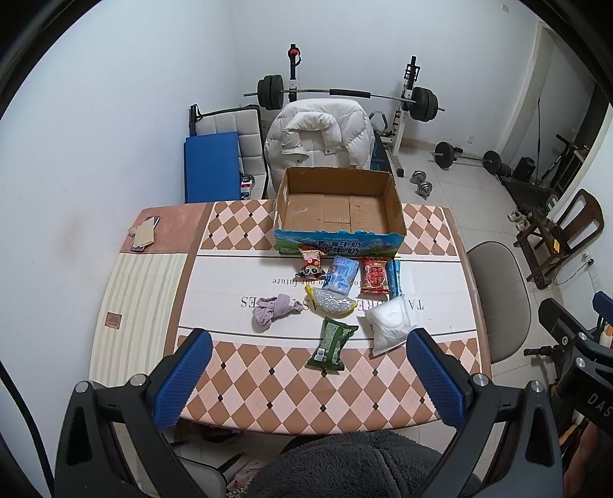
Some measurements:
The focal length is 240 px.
Give me the depth of the narrow blue stick pack @ (x=394, y=274).
a: 589 mm
b: 1263 mm
c: 863 mm
Answer: a
The panda snack bag @ (x=312, y=262) is how far from the camera?
a: 1196 mm
b: 576 mm
Answer: b
How far into the scene is the white pouch @ (x=389, y=320), counting from the camera?
a: 484 mm
b: 1017 mm
c: 2138 mm
Answer: a
I'm checking: the cardboard box @ (x=339, y=208) further than 300 mm from the camera?
a: No
b: Yes
Answer: b
